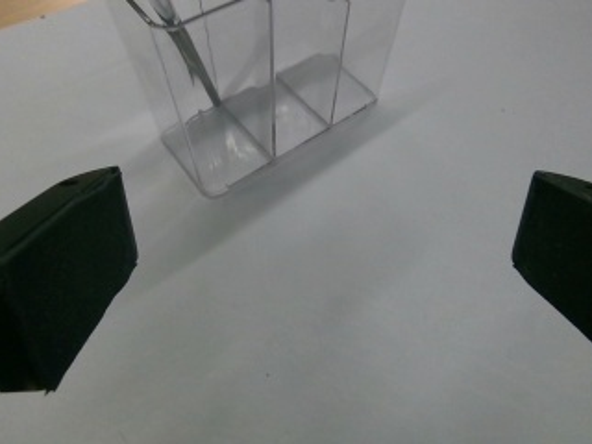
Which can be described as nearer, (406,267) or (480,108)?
(406,267)

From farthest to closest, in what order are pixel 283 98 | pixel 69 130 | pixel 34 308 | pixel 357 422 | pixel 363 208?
pixel 69 130, pixel 363 208, pixel 283 98, pixel 357 422, pixel 34 308

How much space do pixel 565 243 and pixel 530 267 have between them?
0.01m

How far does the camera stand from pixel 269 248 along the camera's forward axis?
0.20m

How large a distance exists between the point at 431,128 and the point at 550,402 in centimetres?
15.7

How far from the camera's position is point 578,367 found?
0.580 feet

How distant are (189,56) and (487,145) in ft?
0.60

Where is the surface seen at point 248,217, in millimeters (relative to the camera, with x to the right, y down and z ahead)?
(-25, -2, 211)

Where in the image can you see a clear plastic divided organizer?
[267,84]

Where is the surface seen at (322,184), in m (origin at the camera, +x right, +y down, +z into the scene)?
(0.015, -0.021, 0.223)

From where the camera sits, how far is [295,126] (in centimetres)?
21.6

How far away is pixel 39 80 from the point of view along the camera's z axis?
0.26m

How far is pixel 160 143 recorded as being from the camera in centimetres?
23.5

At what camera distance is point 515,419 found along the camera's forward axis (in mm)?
166

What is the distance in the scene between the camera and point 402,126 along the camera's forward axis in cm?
24.6

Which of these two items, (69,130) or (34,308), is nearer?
(34,308)

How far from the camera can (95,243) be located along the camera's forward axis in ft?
0.26

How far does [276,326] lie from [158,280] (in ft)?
0.20
